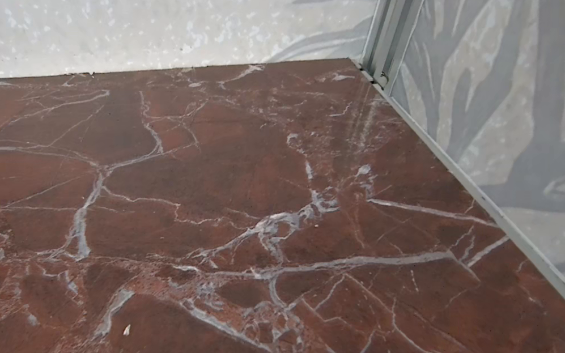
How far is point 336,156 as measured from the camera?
32.0 cm

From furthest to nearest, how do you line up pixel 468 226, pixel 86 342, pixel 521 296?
1. pixel 468 226
2. pixel 521 296
3. pixel 86 342

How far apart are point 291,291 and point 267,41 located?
316 millimetres

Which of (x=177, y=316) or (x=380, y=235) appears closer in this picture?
(x=177, y=316)

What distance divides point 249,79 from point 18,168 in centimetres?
22.7

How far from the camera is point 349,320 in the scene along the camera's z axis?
21.0cm

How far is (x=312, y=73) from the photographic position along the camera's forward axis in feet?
1.386

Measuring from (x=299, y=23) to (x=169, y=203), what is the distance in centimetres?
28.7

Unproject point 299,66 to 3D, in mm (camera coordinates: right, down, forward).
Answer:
(13, -106, 431)

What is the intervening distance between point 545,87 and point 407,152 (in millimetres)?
106

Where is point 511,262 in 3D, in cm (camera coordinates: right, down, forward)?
(13.7, 5.2, 26.1)

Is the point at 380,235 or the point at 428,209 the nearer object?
the point at 380,235

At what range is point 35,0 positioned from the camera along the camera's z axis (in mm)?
354

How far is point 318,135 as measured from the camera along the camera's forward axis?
33.9 cm

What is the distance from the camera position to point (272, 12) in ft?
1.452

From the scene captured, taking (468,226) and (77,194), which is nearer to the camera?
(77,194)

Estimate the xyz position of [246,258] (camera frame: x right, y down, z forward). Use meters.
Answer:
(-0.023, 0.047, 0.228)

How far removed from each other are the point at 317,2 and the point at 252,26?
0.074 meters

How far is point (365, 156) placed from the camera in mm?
325

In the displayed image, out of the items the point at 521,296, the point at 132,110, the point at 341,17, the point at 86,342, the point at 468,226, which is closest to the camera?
the point at 86,342

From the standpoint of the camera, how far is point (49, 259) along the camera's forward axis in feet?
0.665

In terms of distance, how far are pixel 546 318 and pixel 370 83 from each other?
0.824 feet

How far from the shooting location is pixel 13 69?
1.229ft
